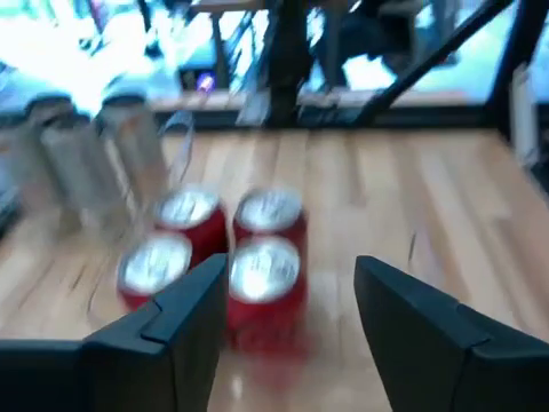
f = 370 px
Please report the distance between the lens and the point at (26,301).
0.408m
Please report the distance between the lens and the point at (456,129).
0.653m
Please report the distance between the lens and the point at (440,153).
0.594m
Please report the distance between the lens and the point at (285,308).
0.254m
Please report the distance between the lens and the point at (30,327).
0.379m
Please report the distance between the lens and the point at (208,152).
0.645m
